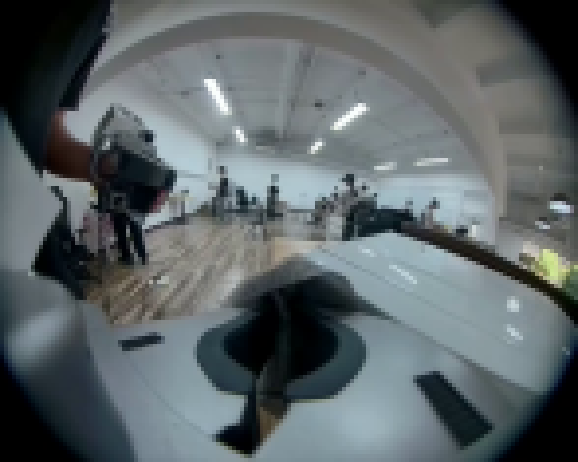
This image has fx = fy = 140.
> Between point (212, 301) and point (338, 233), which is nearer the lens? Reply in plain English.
Closer: point (212, 301)
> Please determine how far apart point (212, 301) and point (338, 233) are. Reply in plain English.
~1.69 meters
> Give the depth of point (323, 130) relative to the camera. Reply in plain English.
3.94 meters from the camera.
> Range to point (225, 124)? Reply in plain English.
I'd estimate 3.50 meters.
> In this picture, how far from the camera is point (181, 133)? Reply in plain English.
2.66 meters or so.
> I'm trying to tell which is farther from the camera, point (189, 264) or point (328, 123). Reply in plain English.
Point (328, 123) is the more distant one.
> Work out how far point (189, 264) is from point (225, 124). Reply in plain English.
That's roughly 4.39 meters.
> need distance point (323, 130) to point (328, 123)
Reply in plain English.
It's about 0.45 meters.
